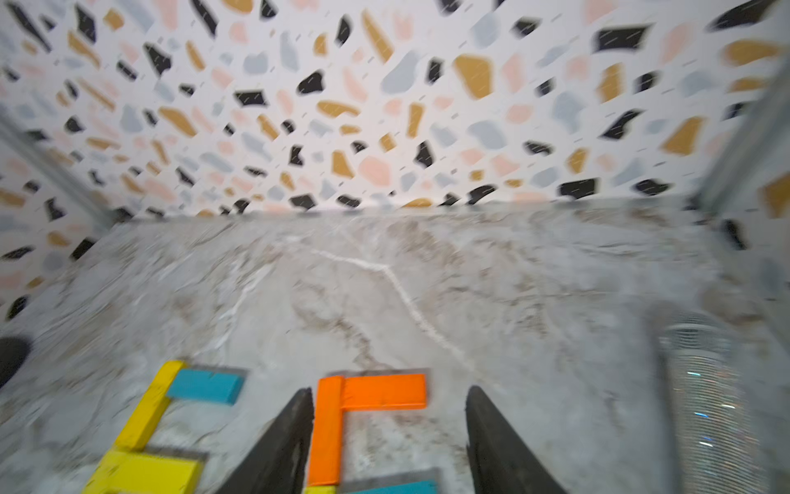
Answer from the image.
Operator: My fingers need to get to the nearby orange building blocks @ (324, 427). Left or right, up or down, forward or back, by how much each?
Robot: left by 67 millimeters, down by 190 millimeters, forward by 110 millimeters
